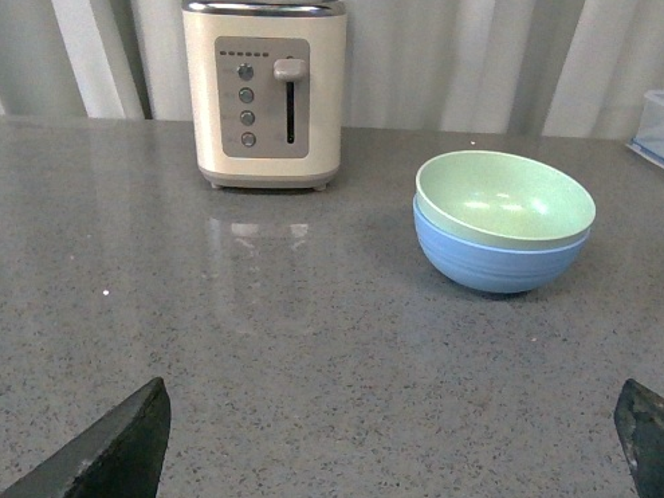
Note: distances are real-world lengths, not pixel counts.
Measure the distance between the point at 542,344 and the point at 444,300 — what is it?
0.077 m

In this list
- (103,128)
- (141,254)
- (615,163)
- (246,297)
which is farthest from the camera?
(103,128)

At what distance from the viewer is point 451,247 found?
1.269 feet

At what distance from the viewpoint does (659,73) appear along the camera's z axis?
2.521 feet

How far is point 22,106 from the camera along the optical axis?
0.811m

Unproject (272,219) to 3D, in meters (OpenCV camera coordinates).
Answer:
(-0.056, -0.028, 0.516)

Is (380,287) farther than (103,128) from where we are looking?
No

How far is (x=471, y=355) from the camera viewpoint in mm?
349

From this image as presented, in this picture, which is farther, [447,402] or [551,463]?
[447,402]

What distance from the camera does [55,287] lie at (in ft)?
1.322

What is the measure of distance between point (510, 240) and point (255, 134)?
277mm

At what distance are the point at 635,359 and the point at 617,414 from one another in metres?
0.297

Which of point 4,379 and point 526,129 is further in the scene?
point 526,129

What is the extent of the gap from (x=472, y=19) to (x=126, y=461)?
2.444 ft

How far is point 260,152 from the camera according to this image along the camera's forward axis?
1.748 feet

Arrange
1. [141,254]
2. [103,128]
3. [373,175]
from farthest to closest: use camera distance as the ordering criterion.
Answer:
[103,128], [373,175], [141,254]

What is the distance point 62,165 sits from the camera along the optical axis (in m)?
0.631

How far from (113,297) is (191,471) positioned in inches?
6.99

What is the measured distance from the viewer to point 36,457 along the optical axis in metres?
0.267

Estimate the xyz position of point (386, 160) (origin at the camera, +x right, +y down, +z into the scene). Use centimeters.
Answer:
(6.8, -10.9, 67.2)

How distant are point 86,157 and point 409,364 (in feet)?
1.654

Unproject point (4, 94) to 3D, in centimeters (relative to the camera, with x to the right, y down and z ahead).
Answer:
(-47.4, -22.3, 79.1)

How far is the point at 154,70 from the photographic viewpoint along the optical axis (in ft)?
2.493
